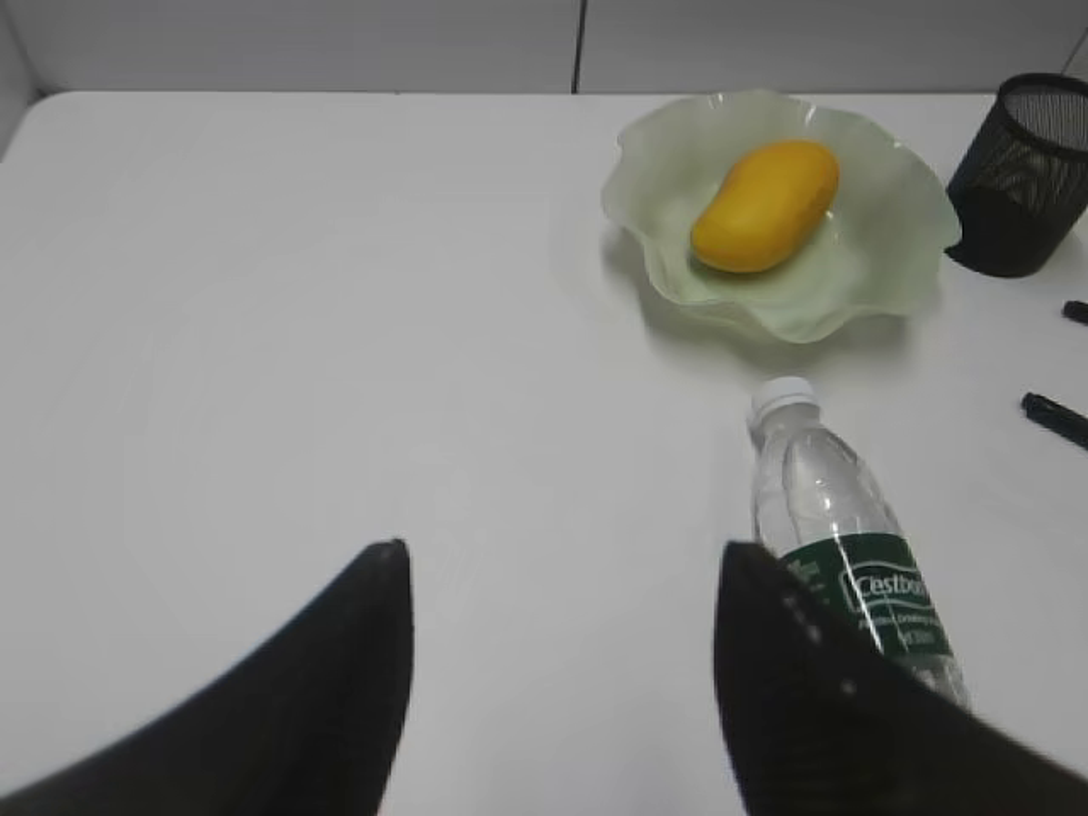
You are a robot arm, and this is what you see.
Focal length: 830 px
I'd like the distance from the camera to the mango near column 776, row 194.
Answer:
Measured from the camera, the mango near column 776, row 194 is 50.9 centimetres away.
How wide does the mango near column 776, row 194 measure?
Answer:
The width of the mango near column 776, row 194 is 6.3 centimetres.
What's the distance from my viewpoint to the bottle near column 825, row 519?
Answer:
The photo places the bottle near column 825, row 519 at a depth of 37.0 centimetres.
